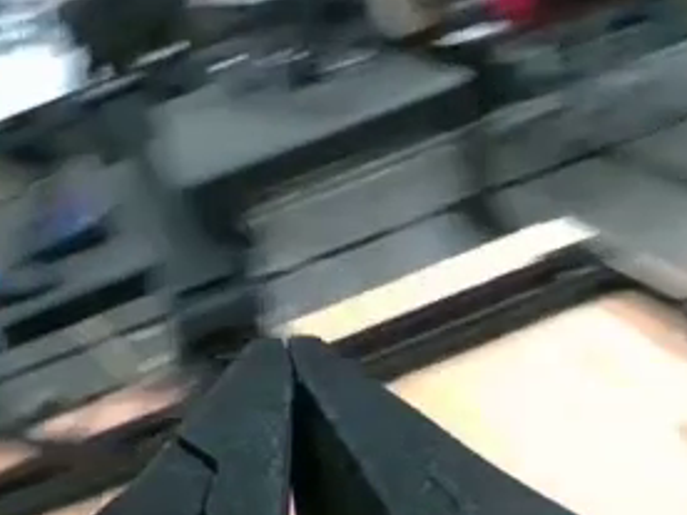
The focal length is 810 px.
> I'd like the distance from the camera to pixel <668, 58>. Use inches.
From the lens, pixel <668, 58> is about 166.3 in away.
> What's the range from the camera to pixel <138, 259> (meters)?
Pixel <138, 259> appears at a camera distance of 1.111 m.
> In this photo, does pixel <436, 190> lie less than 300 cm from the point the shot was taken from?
No.
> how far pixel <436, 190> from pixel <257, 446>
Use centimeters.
A straight line from pixel <436, 190> to pixel <257, 446> would be 368.4 cm long.
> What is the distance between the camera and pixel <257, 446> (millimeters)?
Pixel <257, 446> appears at a camera distance of 73 mm.
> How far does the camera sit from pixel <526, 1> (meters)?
Looking through the camera, pixel <526, 1> is about 2.483 m away.
